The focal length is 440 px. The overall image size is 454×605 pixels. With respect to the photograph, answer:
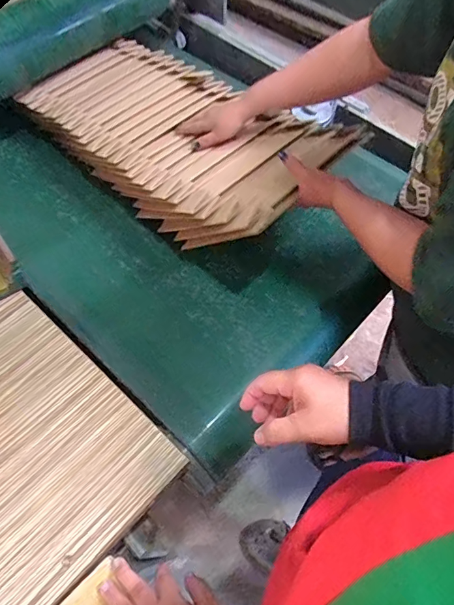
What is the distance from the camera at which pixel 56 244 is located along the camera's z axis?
0.87 metres

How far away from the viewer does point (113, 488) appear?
1.927 ft

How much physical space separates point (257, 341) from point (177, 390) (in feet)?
0.51

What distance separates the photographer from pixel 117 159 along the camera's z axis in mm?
826

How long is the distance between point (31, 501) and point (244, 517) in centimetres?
81.6

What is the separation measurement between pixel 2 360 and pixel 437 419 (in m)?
0.59

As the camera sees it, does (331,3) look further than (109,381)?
Yes

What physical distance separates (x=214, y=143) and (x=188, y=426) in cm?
49.4

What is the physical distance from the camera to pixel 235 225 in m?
0.65

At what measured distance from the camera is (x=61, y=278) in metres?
0.83

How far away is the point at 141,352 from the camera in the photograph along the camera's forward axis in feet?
2.40

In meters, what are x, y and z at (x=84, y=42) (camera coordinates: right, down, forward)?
(-0.321, -0.586, 1.000)

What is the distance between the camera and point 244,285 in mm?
802

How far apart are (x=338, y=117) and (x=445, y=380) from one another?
0.69 metres

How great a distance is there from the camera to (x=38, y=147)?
3.303 feet

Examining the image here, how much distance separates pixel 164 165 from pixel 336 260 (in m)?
0.36

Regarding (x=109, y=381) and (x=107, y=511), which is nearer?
(x=107, y=511)

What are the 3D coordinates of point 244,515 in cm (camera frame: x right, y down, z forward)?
(4.9, 59.9, 124.7)

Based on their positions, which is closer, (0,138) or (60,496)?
(60,496)

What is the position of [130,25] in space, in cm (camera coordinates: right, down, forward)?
(-22.9, -65.4, 104.7)

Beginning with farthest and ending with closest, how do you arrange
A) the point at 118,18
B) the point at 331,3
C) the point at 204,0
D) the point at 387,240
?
the point at 331,3 > the point at 204,0 > the point at 118,18 > the point at 387,240

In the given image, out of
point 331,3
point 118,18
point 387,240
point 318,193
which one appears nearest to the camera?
point 387,240

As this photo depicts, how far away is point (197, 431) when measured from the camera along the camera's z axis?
2.200ft
